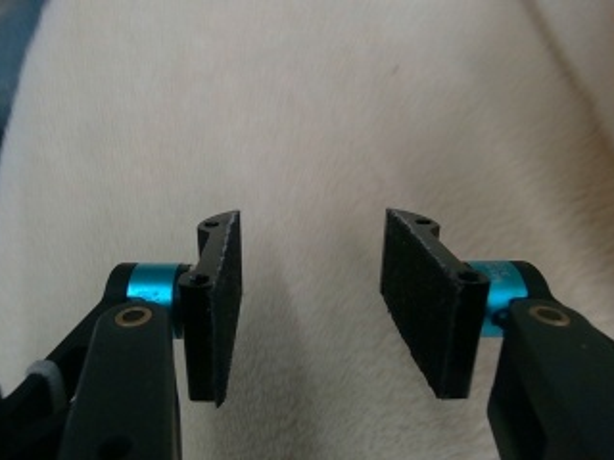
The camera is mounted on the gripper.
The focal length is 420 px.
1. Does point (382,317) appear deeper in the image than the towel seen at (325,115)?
no
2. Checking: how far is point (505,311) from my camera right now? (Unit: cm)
7.9 cm
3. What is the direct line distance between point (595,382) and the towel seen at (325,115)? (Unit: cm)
11.8 cm
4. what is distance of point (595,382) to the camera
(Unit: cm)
5.8 cm
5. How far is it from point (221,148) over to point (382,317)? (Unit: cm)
8.0 cm
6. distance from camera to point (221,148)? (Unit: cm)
14.8 cm
